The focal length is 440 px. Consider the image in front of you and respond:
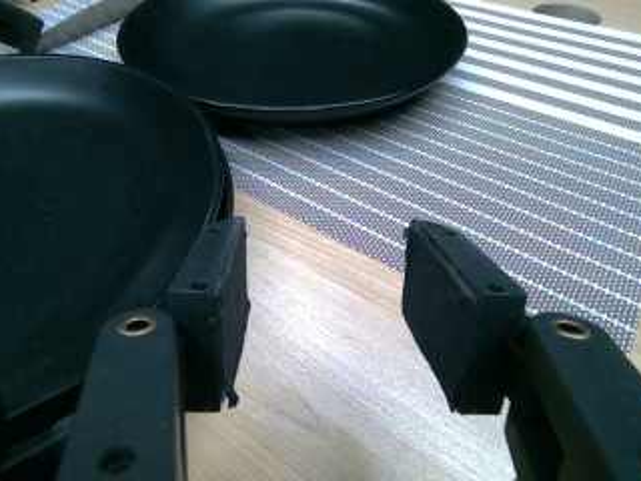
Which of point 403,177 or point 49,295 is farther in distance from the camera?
point 403,177

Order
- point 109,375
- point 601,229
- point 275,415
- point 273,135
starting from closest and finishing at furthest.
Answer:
1. point 109,375
2. point 275,415
3. point 601,229
4. point 273,135

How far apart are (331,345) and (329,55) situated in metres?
0.205

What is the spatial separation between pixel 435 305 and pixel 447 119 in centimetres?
18.3

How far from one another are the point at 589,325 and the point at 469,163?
0.160m

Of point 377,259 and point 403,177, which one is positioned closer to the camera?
point 377,259

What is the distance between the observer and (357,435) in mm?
131

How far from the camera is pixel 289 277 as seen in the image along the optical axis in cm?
17.0

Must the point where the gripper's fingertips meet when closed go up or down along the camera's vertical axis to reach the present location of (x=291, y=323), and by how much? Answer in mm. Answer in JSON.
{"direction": "down", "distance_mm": 23}

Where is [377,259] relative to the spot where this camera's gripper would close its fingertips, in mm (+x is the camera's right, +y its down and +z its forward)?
(21, 1, 65)

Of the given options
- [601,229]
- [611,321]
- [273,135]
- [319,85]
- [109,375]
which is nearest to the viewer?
[109,375]

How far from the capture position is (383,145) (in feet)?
0.751

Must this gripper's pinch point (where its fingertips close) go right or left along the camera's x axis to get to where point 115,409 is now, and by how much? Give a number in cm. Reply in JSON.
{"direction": "left", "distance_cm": 2.7}

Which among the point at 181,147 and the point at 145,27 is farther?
the point at 145,27

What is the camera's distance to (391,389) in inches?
5.56

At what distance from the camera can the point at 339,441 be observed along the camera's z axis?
13.0 cm

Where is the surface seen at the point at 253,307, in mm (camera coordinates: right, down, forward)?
(-25, 25, 160)

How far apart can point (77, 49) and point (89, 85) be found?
125 millimetres

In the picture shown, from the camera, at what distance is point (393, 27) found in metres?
0.303

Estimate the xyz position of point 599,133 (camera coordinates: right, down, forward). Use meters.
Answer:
(0.149, -0.057, 0.241)

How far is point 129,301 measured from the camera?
0.367 feet

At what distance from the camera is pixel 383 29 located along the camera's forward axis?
0.305m

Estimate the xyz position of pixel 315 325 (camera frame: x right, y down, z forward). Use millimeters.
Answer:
(-2, 30, 156)

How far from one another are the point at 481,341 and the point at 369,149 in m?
0.163

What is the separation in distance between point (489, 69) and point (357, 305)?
8.14 inches

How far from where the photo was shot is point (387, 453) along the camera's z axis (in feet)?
0.421

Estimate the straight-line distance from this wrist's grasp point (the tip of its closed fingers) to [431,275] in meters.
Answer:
0.031
